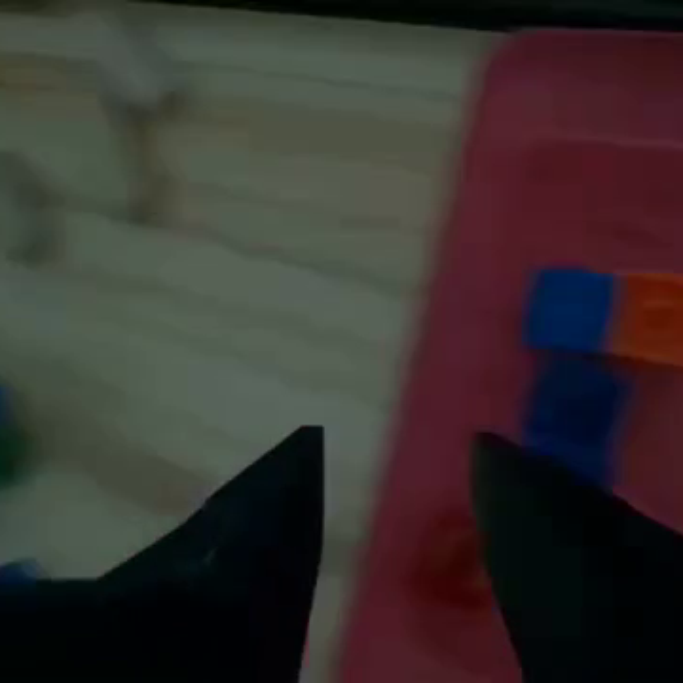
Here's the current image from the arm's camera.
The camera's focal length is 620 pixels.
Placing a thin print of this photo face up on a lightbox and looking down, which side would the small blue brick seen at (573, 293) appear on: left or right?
Right
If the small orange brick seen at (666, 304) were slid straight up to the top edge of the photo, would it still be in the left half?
No
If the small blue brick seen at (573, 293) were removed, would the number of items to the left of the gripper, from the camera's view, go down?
No
